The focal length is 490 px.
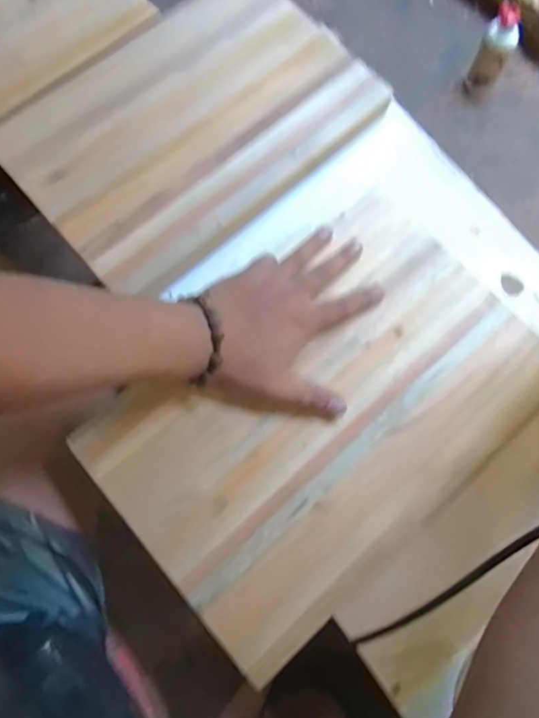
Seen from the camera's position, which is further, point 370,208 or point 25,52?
point 25,52

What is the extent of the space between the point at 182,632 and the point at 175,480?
582 mm

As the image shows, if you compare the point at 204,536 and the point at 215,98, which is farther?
the point at 215,98

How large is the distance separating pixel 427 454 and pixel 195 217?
0.32m

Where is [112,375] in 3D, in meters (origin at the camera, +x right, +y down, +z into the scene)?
(-0.107, 0.011, 0.338)

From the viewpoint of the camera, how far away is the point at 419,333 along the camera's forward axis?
0.45 meters

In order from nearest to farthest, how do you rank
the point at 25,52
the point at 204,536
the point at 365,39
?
1. the point at 204,536
2. the point at 25,52
3. the point at 365,39

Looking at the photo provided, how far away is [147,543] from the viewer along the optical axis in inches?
15.63

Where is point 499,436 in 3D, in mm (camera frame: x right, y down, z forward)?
(199, 67, 424)

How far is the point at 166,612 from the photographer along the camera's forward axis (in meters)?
0.85

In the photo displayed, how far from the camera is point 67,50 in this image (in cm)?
57.6

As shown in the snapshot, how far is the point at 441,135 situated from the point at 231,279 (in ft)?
3.28

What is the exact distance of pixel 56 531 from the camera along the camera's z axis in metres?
0.46

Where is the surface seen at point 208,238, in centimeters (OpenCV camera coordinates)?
(-6.3, -12.4, 50.5)

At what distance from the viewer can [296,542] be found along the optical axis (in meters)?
0.41

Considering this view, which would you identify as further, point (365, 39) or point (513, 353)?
point (365, 39)

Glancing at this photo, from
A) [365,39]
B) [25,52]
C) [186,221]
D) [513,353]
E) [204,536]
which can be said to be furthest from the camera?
[365,39]

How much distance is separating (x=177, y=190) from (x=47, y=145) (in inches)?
5.98

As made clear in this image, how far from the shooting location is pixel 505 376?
43.9cm

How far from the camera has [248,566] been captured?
0.40 meters

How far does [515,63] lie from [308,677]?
147.2 cm

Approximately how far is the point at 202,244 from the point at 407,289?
21.1 cm

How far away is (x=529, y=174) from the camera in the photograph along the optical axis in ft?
3.72
